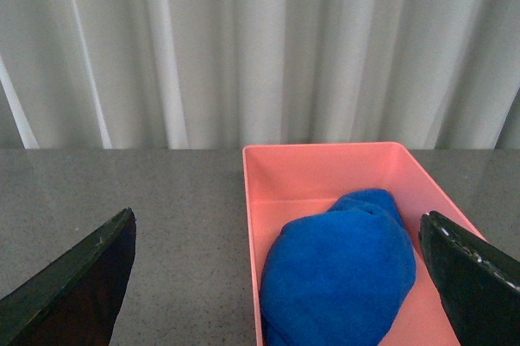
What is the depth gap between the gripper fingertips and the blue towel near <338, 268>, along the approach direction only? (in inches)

6.4 in

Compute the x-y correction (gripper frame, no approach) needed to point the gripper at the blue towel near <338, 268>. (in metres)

0.087 m to the right; 0.215 m down

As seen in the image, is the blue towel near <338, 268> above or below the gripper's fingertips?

below

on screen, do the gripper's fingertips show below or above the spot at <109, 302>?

above

